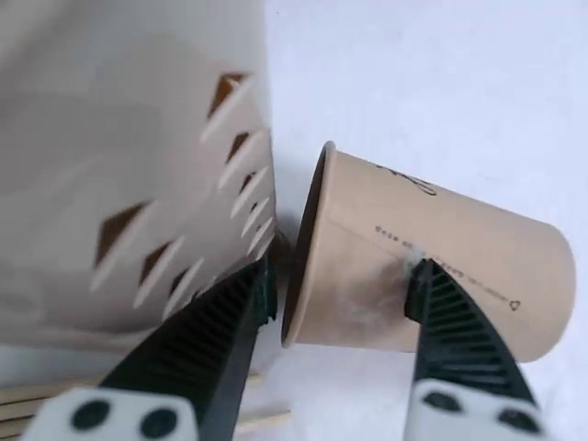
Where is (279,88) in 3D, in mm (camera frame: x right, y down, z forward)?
(-12, -68, 212)

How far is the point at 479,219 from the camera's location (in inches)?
5.19

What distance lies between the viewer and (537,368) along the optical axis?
16.6 cm

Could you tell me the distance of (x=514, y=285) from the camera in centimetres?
12.7

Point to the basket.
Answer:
(119, 184)

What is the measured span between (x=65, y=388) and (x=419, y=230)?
14.7 centimetres

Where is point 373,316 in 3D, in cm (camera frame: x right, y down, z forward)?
(2.2, 3.0, 12.8)

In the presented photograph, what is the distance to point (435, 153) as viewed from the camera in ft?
0.651

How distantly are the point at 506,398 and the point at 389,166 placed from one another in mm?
134

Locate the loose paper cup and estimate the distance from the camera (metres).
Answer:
[440, 248], 0.123 metres

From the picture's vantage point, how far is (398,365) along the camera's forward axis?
166mm

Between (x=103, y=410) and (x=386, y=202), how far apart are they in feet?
0.286

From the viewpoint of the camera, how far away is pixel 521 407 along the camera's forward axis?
0.240ft

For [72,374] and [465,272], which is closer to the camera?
[465,272]

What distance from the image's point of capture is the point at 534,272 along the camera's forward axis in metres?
0.129

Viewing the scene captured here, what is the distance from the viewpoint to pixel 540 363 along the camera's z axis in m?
0.166

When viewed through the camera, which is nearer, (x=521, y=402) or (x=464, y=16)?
(x=521, y=402)

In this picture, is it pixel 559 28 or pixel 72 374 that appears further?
pixel 559 28

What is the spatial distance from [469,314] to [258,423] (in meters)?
0.101
